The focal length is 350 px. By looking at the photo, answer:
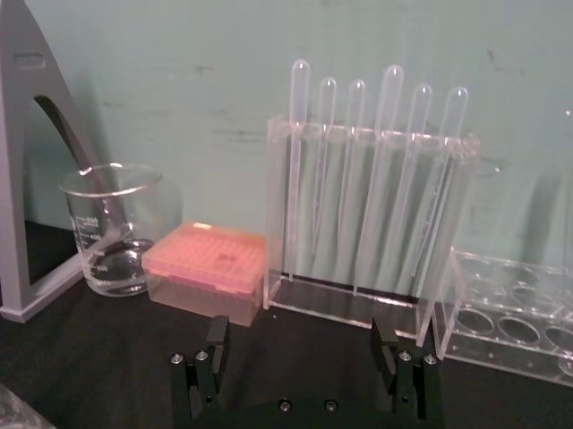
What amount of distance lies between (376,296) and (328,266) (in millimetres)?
60

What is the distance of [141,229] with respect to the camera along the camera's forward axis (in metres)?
0.346

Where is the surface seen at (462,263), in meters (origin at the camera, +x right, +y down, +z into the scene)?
(0.168, 0.046, 0.330)

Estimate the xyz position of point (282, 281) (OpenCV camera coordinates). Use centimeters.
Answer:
(-0.2, 7.4, 39.3)

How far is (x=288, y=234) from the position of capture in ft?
1.244

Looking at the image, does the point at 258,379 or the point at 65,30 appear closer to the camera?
the point at 258,379

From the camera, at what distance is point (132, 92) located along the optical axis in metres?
0.373

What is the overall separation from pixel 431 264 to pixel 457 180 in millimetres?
97

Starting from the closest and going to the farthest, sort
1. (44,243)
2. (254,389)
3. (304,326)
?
(254,389) → (304,326) → (44,243)

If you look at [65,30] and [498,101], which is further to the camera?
[65,30]

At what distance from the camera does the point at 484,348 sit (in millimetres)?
298

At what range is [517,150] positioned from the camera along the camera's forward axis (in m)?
0.296

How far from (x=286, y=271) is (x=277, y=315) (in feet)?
0.211

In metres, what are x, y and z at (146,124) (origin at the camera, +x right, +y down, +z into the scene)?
(-0.151, -0.099, 0.384)

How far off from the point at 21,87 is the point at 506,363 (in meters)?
0.465

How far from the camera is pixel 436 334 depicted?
0.321 meters

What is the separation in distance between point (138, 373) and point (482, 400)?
27.0 centimetres

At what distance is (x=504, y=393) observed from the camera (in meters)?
0.275

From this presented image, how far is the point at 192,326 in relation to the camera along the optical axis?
0.329 m

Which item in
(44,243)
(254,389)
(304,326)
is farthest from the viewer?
(44,243)

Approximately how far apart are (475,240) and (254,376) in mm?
242

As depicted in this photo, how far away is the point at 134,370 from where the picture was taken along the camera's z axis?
28.2 centimetres

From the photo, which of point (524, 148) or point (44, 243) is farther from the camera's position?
point (44, 243)
